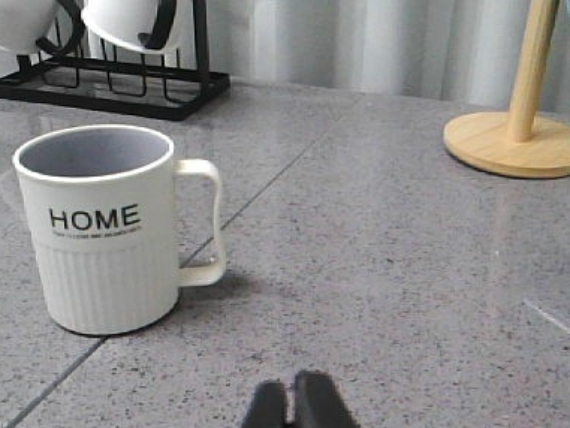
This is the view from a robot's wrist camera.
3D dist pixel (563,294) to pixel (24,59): 63.2 centimeters
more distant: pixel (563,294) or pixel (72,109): pixel (72,109)
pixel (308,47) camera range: 83.7 centimeters
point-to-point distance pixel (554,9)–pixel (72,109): 46.2 centimeters
